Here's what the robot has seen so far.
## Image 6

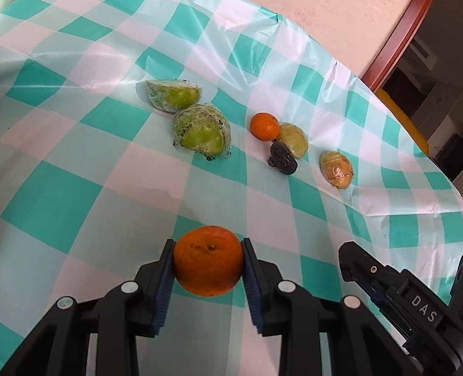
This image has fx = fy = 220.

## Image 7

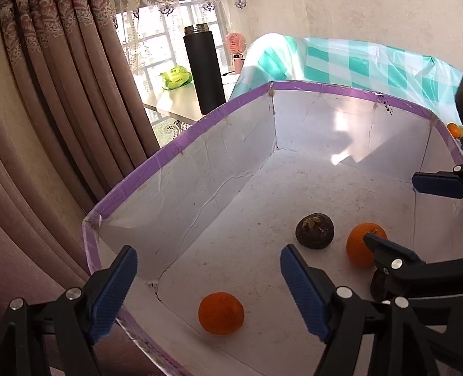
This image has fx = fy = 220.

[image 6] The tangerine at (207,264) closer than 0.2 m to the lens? yes
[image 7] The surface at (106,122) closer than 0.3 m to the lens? no
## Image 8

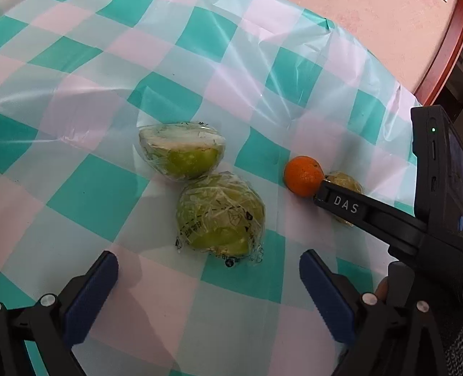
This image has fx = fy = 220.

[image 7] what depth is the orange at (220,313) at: 0.151 m
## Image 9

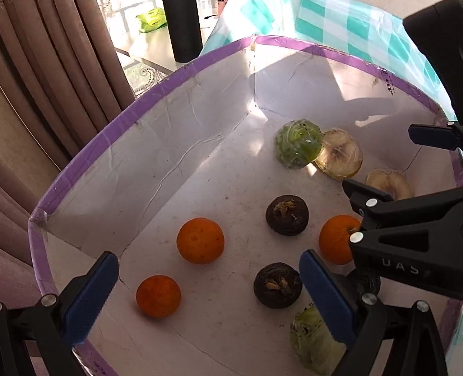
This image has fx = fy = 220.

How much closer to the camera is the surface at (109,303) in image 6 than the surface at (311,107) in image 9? 0.209 m
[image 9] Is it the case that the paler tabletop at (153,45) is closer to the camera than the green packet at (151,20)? yes
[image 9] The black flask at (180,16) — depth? 0.319 m
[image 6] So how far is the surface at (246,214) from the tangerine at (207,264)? 0.094 m
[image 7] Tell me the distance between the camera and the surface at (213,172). 0.258 m
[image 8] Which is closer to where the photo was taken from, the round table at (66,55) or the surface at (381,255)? the round table at (66,55)
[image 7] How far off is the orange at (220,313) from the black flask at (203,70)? 0.455 m
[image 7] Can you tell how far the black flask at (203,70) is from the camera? 0.434 m
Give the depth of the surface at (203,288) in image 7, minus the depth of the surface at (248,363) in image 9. 0.061 m
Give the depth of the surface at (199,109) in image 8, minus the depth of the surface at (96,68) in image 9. -0.309 m
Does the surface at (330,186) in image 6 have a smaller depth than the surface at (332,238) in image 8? no
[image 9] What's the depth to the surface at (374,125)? 0.229 m
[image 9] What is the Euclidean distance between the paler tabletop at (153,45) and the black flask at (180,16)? 0.244 m
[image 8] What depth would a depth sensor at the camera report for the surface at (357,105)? 0.229 m
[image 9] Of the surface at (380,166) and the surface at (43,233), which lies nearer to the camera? the surface at (43,233)
